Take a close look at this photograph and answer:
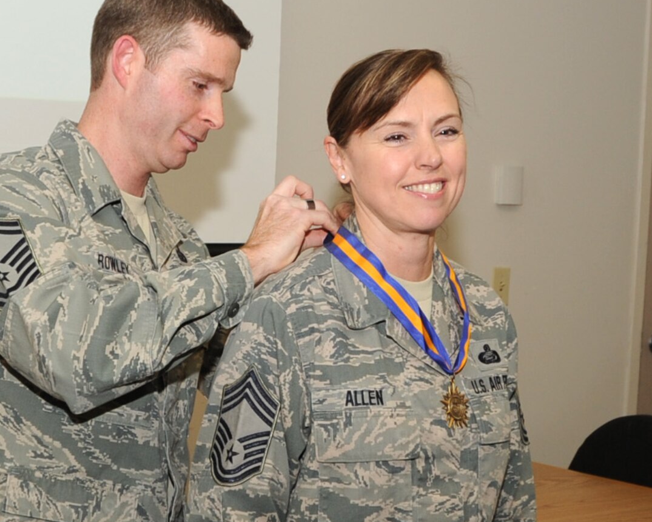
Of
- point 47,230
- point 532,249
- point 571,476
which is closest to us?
point 47,230

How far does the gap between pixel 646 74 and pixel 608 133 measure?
1.01 feet

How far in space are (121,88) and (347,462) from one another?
0.66m

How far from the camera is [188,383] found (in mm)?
1776

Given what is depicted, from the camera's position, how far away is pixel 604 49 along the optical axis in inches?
176

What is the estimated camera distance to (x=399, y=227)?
168 cm

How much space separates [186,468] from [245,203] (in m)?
1.81

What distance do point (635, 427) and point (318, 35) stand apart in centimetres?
157

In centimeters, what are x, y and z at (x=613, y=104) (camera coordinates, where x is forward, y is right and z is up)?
(453, 108, 59)

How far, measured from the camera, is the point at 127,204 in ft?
5.76

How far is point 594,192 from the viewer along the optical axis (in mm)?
4489

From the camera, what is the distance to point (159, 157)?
178cm

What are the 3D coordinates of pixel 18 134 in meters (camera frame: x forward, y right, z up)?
(2.99, -0.80, 0.33)

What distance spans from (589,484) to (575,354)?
103cm

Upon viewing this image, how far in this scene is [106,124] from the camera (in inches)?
69.6

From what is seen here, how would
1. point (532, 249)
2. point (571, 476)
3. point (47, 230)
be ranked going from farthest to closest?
point (532, 249) > point (571, 476) > point (47, 230)

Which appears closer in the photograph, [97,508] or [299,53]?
[97,508]

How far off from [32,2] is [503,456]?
6.19 feet

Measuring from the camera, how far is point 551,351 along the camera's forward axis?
4383mm

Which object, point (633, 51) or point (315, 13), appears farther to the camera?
point (633, 51)

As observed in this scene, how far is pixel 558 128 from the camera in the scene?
436cm

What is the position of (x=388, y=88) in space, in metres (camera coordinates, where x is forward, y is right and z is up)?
(1.65, 0.09, 0.24)

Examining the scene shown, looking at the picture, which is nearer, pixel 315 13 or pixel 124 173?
pixel 124 173
